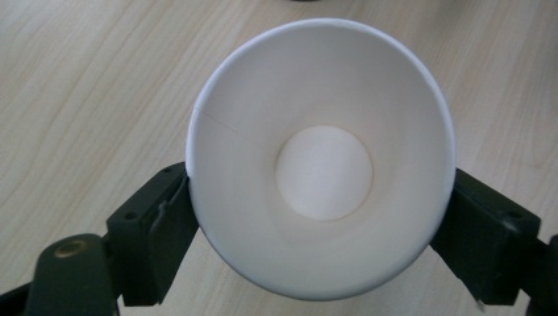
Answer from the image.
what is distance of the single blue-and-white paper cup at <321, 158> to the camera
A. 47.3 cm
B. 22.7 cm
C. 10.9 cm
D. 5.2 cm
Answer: C. 10.9 cm
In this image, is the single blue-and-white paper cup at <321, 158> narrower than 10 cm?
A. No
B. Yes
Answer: B. Yes
